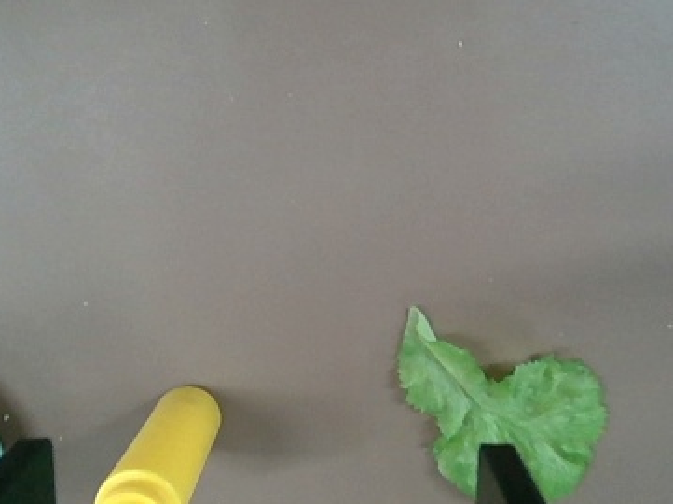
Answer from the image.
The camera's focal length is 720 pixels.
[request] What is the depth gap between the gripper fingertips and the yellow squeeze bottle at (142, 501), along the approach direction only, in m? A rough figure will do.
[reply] Roughly 0.20 m.
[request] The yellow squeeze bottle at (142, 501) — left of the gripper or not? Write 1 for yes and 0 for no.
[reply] 1
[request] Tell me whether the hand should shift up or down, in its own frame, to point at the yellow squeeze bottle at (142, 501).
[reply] Down.
